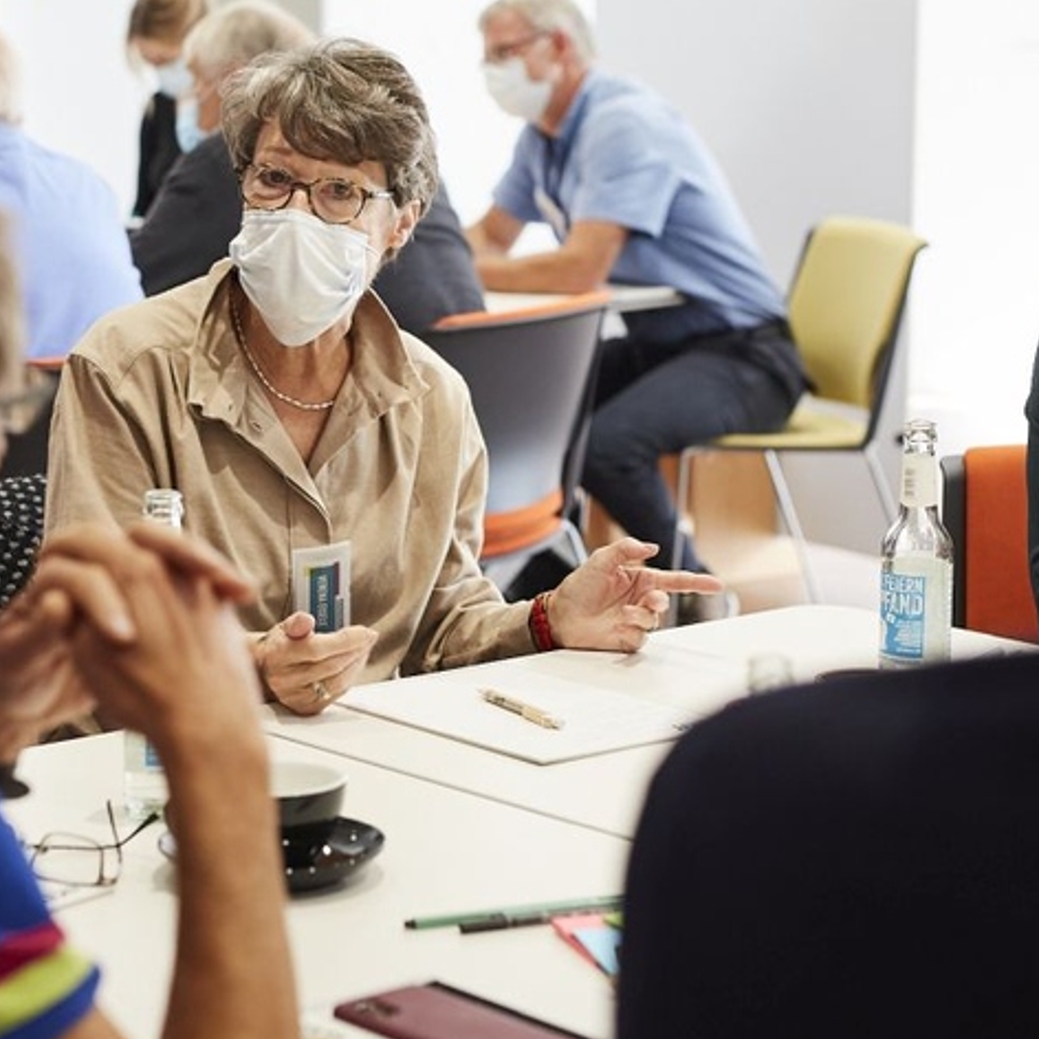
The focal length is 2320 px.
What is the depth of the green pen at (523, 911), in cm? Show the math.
Opposite edges: (404, 929), (619, 904)
True span across the view ≈ 15.9 cm
Span in pixels = √((619 - 404)² + (929 - 904)²) = 216 px
Distance from the camera = focal length · true span / span in pixels = 2320 · 15.9 / 216 = 170.8 cm
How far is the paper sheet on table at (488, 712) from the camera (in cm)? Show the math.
Opposite edges: (339, 703), (680, 723)
True span across the view ≈ 33.7 cm
Span in pixels = √((680 - 339)² + (723 - 703)²) = 342 px
Distance from the camera = focal length · true span / span in pixels = 2320 · 33.7 / 342 = 228.6 cm
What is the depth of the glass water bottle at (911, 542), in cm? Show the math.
Opposite edges: (922, 419), (913, 665)
True span across the view ≈ 24.9 cm
Span in pixels = √((922 - 913)² + (665 - 419)²) = 246 px
Distance from the camera = focal length · true span / span in pixels = 2320 · 24.9 / 246 = 234.8 cm
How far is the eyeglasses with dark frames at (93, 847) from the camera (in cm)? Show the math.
Opposite edges: (37, 880), (161, 821)
True span across the view ≈ 10.8 cm
Span in pixels = √((161 - 37)² + (880 - 821)²) = 137 px
Distance from the camera = focal length · true span / span in pixels = 2320 · 10.8 / 137 = 182.9 cm
